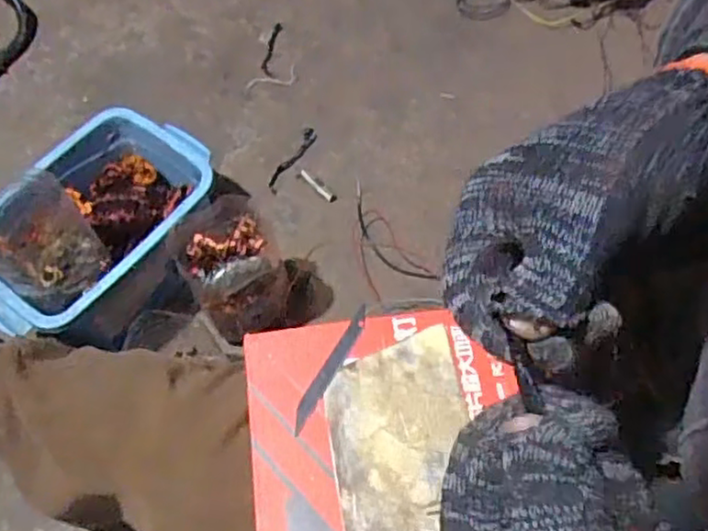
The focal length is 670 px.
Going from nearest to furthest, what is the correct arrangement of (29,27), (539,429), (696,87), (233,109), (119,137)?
(539,429), (696,87), (119,137), (233,109), (29,27)

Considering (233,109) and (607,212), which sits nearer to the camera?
(607,212)

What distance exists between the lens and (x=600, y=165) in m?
0.227

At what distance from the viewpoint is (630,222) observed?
0.718 feet

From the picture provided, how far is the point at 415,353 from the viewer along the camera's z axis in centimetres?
36.9

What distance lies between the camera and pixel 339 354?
369 mm

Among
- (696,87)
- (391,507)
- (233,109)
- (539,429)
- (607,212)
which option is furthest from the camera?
(233,109)

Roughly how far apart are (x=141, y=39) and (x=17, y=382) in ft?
2.242

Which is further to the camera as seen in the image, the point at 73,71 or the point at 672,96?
the point at 73,71

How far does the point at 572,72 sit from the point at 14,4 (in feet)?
2.992

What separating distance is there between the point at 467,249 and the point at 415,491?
0.155 metres

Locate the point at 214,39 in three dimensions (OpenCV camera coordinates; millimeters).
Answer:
(-224, -362, 1066)

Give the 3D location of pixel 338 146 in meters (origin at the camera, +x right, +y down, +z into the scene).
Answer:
(-0.022, -0.169, 0.949)

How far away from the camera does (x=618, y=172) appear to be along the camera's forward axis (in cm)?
22.3

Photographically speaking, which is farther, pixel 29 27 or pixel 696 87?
pixel 29 27

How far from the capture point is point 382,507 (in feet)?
1.095

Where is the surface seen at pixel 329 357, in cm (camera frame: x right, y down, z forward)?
(-1.4, 5.1, 36.8)

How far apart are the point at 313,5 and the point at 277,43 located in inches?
3.32

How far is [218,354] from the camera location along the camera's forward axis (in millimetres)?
814

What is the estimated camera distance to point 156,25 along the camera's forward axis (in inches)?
41.87

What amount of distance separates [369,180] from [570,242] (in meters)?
0.721

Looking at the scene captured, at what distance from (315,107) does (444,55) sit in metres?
0.214

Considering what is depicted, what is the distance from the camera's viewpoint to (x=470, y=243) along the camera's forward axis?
0.240 metres
